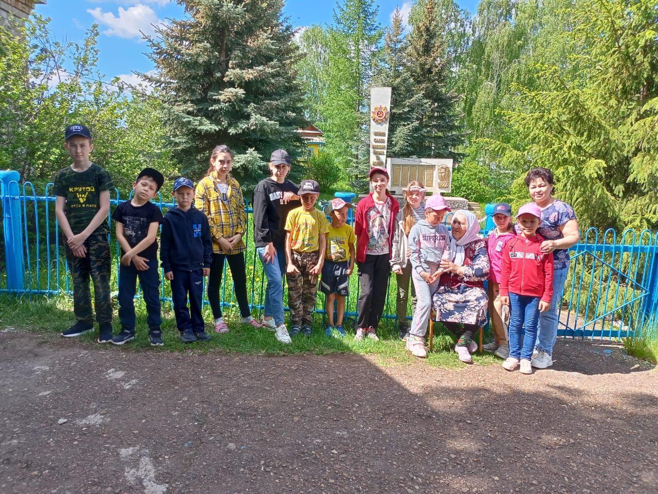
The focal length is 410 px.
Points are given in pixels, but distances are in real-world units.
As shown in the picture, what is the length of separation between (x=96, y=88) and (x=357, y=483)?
896 centimetres

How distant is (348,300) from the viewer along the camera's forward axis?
5.10m

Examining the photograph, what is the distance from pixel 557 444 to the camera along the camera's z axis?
2.75 meters

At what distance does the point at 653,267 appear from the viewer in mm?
5109

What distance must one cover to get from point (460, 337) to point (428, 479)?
211 cm

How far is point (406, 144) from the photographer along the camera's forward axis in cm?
1842

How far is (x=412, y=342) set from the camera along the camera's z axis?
13.9ft

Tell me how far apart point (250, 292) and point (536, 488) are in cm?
450

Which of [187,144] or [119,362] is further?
[187,144]

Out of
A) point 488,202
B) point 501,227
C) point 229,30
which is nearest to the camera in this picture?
point 501,227

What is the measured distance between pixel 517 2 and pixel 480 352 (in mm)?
26753

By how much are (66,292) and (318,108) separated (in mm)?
27043

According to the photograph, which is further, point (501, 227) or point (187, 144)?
point (187, 144)

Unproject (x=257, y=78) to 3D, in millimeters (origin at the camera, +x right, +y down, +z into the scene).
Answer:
(-2014, -4714, 11633)

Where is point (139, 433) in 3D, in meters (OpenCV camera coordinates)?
(-1.21, 1.19, 2.64)

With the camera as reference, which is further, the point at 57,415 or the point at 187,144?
the point at 187,144

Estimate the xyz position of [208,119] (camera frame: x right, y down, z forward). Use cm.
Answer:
(-350, -369, 1201)

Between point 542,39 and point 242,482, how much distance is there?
2579 centimetres

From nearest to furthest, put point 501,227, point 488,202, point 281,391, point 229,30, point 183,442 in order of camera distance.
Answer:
point 183,442
point 281,391
point 501,227
point 229,30
point 488,202

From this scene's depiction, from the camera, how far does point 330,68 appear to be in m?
27.8

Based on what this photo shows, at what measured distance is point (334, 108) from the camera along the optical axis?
2697 centimetres

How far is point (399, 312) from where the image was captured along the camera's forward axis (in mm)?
4656

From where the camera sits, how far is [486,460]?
8.33 feet
